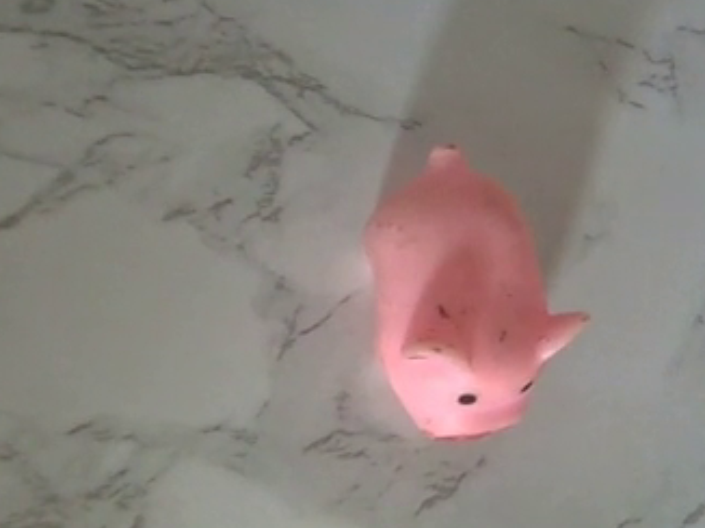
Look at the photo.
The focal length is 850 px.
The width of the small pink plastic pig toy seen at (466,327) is 32 mm.
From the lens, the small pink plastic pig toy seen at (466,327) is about 136 mm away.
